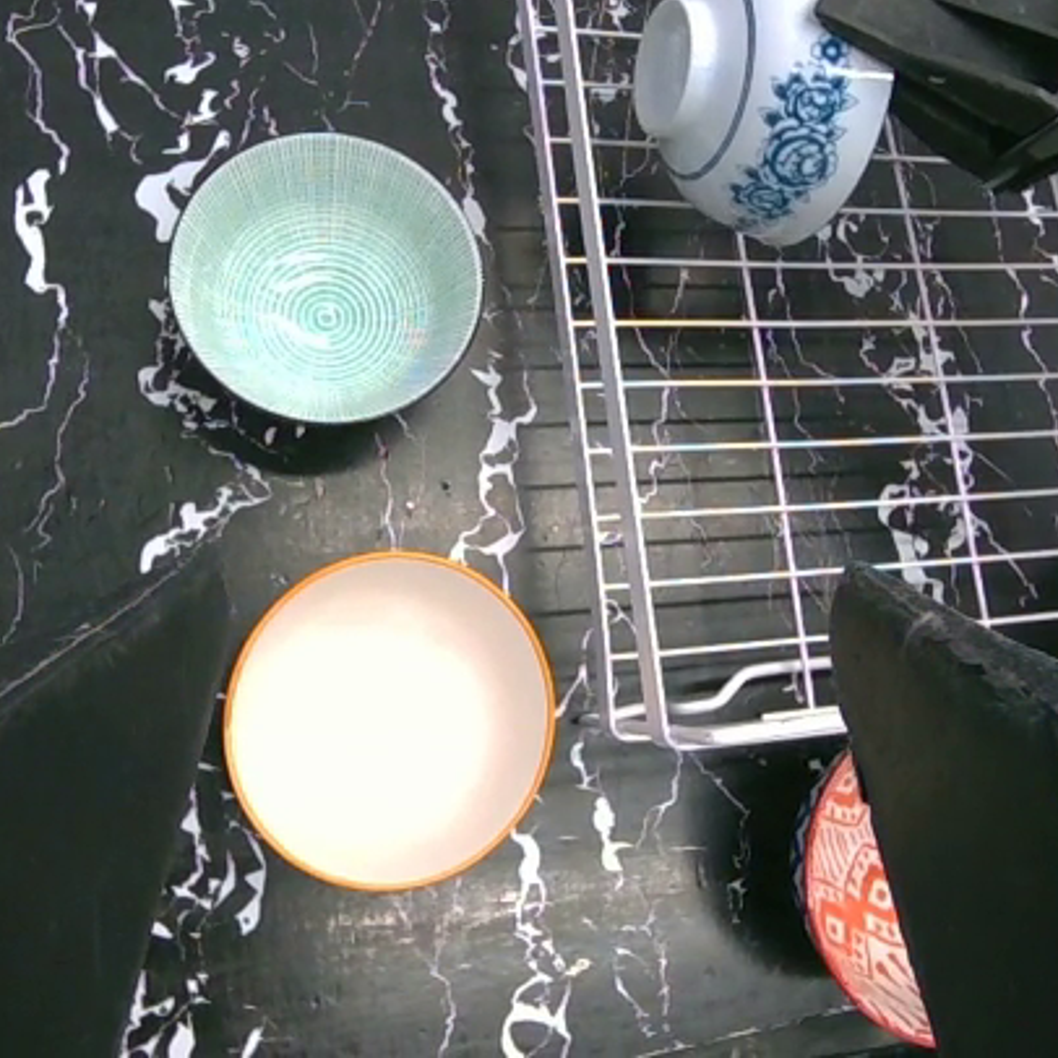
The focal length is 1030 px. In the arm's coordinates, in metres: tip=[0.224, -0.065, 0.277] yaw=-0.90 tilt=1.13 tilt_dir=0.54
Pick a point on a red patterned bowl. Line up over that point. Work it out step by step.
Red patterned bowl: pixel (848, 908)
Where the gripper would land: (358, 637)
Error right in the image ≈ 0.199 m
Error up in the image ≈ -0.102 m
Image right, in the arm's axes = (cos(yaw), sin(yaw)) = (cos(-0.90), sin(-0.90)) = (0.622, -0.783)
Image up, in the arm's axes = (-sin(yaw), cos(yaw)) = (0.783, 0.622)
Move = error right × image right + error up × image up = 0.199 × (0.622, -0.783) + (-0.102) × (0.783, 0.622) = (0.044, -0.219) m
New position = tip + move = (0.224, -0.065) + (0.044, -0.219) = (0.268, -0.284) m
Distance to move = √(0.044² + (-0.219)²) = 0.223 m
Already lined up (within 0.02 m)? 0.223 ≥ 0.02, so no
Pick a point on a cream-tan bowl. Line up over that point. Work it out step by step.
Cream-tan bowl: pixel (389, 704)
Where the gripper would land: (358, 637)
Error right in the image ≈ 0.013 m
Error up in the image ≈ -0.023 m
Image right, in the arm's axes = (cos(yaw), sin(yaw)) = (cos(-0.90), sin(-0.90)) = (0.622, -0.783)
Image up, in the arm's axes = (-sin(yaw), cos(yaw)) = (0.783, 0.622)
Move = error right × image right + error up × image up = 0.013 × (0.622, -0.783) + (-0.023) × (0.783, 0.622) = (-0.010, -0.024) m
New position = tip + move = (0.224, -0.065) + (-0.010, -0.024) = (0.214, -0.089) m
Distance to move = √((-0.010)² + (-0.024)²) = 0.026 m
Already lined up (within 0.02 m)? 0.026 ≥ 0.02, so no
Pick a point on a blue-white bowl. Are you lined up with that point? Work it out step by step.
Blue-white bowl: pixel (759, 108)
Where the gripper would land: (358, 637)
Error right in the image ≈ 0.110 m
Error up in the image ≈ 0.167 m
Image right, in the arm's axes = (cos(yaw), sin(yaw)) = (cos(-0.90), sin(-0.90)) = (0.622, -0.783)
Image up, in the arm's axes = (-sin(yaw), cos(yaw)) = (0.783, 0.622)
Move = error right × image right + error up × image up = 0.110 × (0.622, -0.783) + 0.167 × (0.783, 0.622) = (0.199, 0.018) m
New position = tip + move = (0.224, -0.065) + (0.199, 0.018) = (0.423, -0.047) m
Distance to move = √(0.199² + 0.018²) = 0.200 m
Lined up (within 0.02 m)? 0.200 ≥ 0.02, so no
